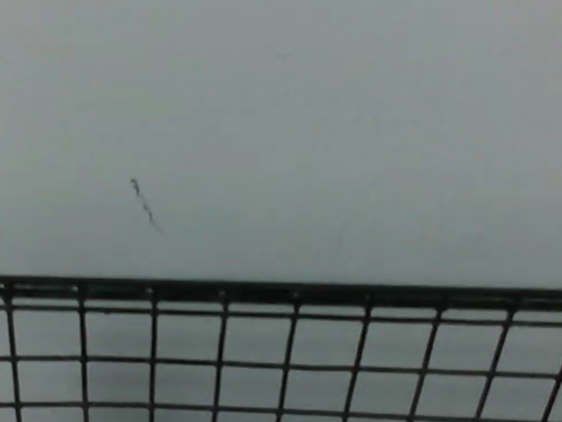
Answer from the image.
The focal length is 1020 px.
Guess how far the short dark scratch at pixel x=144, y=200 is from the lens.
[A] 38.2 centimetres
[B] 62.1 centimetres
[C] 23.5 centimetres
C

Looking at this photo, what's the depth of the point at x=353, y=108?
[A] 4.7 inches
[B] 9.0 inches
B

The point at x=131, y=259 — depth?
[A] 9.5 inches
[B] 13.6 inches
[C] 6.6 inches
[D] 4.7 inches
A

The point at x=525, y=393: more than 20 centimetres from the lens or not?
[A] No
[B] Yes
B

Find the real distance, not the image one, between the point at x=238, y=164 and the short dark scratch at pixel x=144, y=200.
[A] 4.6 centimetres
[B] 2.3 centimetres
B

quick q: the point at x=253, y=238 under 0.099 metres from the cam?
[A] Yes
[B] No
B

